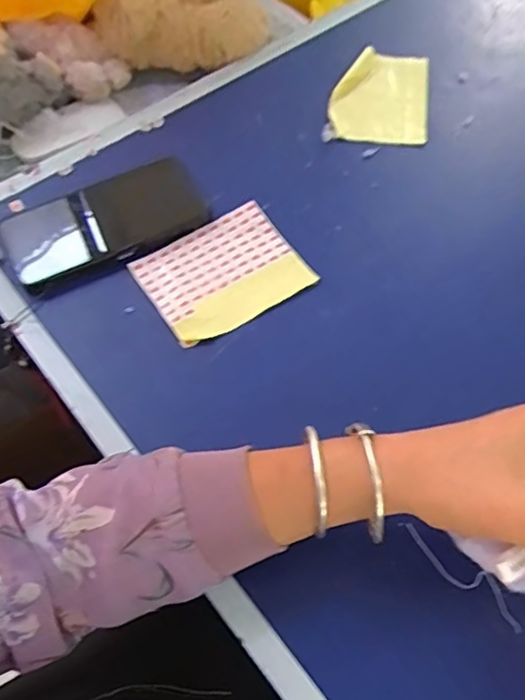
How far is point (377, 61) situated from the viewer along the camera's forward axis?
2.021 ft

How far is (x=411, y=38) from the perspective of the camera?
2.089 ft

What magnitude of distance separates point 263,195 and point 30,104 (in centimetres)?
25.2

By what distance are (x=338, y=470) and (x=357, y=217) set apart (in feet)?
0.909

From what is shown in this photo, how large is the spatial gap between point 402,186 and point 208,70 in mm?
234

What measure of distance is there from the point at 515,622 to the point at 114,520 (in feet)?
0.817

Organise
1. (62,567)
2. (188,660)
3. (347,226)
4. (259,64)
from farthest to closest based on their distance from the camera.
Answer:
(259,64)
(347,226)
(188,660)
(62,567)

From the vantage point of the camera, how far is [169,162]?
544mm

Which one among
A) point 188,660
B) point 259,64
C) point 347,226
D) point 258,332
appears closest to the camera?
point 188,660

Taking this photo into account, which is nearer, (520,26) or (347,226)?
(347,226)

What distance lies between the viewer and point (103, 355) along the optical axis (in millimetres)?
475

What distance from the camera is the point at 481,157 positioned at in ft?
1.837

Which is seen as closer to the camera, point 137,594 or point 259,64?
point 137,594

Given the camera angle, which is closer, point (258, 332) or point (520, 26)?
point (258, 332)

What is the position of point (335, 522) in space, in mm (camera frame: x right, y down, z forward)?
(42, 99, 328)

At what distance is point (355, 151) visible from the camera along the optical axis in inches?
22.28

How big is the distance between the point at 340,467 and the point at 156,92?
47.6 cm

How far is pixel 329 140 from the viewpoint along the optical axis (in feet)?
1.867

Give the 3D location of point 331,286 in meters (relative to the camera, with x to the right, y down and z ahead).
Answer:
(0.057, -0.049, 0.488)

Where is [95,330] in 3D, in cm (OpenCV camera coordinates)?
(-13.0, -1.2, 48.2)

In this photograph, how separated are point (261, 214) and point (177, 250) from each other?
0.261 feet

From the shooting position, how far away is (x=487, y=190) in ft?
1.785

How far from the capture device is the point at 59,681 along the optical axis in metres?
0.426
